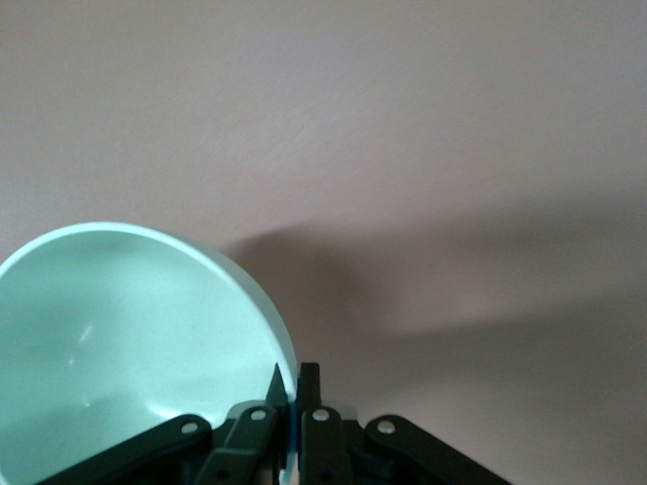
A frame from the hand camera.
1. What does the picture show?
A black gripper pinches the rim of a pale green bowl in front of a plain greyish-beige surface with soft shadows on it.
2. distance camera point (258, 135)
Close to 22.6 centimeters.
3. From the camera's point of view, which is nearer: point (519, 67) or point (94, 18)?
That would be point (519, 67).
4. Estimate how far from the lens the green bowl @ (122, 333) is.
It's roughly 18.0 centimeters from the lens.
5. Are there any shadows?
Yes, on the plain surface.
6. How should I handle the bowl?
Keep a firm grip on its rim and move it slowly so it doesn't slip or tip.
